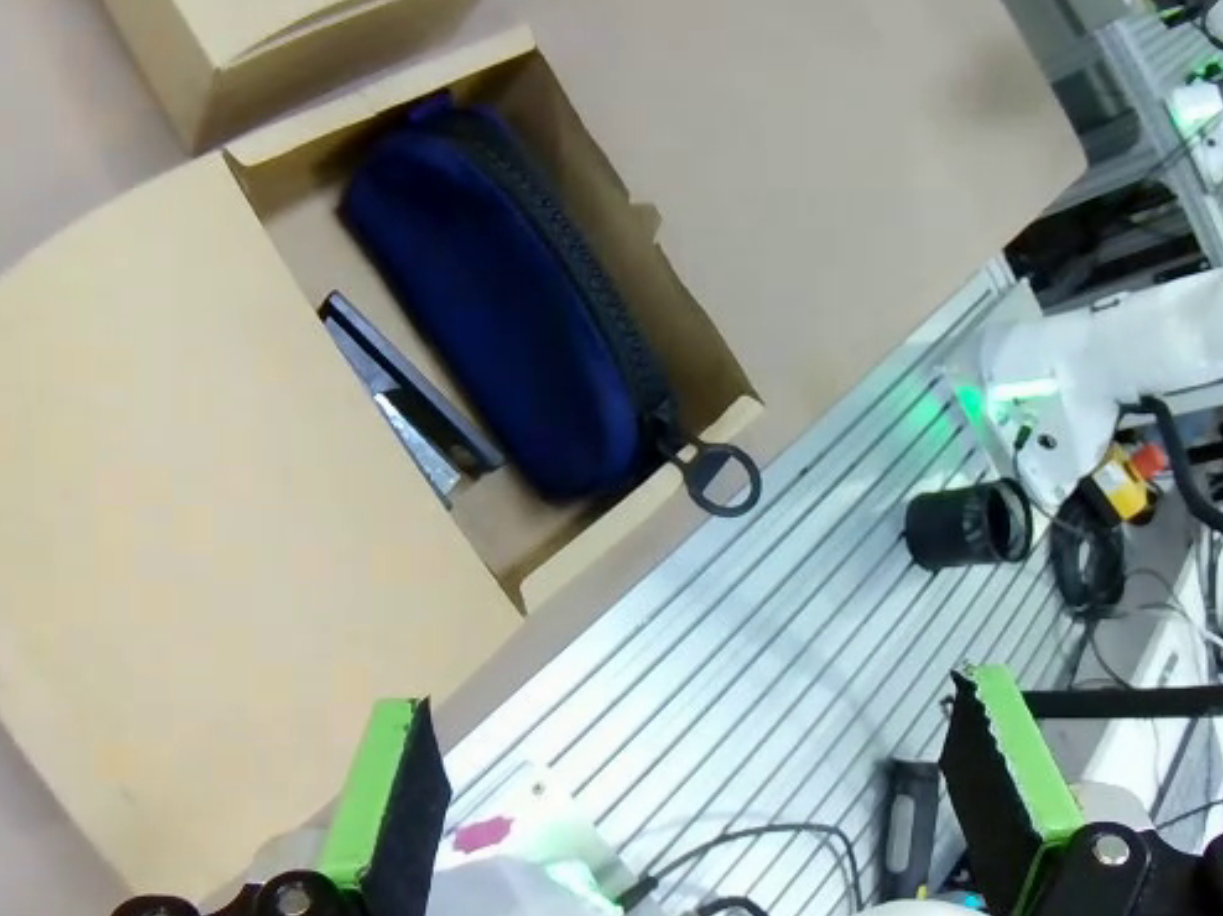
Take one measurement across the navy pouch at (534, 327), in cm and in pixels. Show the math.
Actual span ≈ 21.3 cm
Edge pixels: (392, 132), (642, 474)
Apparent span = √((642 − 392)² + (474 − 132)²) = 424 px
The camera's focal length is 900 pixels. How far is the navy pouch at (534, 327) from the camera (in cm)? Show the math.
Depth = focal length × actual span ÷ apparent span = 900 × 21.3 ÷ 424 = 45.2 cm
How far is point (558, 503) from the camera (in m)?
0.50
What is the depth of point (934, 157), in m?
0.75
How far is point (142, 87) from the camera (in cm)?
39.5
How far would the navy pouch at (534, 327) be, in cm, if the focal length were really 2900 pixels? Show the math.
Depth = focal length × actual span ÷ apparent span = 2900 × 21.3 ÷ 424 = 145.7 cm
